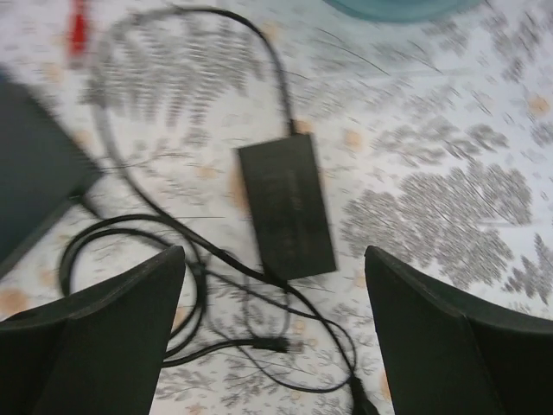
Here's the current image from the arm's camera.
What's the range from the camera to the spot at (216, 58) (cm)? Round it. 27 centimeters
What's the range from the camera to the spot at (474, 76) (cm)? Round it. 26 centimeters
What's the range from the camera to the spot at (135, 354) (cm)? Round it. 10 centimeters
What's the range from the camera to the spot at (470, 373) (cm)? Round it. 7 centimeters
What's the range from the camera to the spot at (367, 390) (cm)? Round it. 30 centimeters
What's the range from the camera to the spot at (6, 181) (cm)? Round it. 27 centimeters
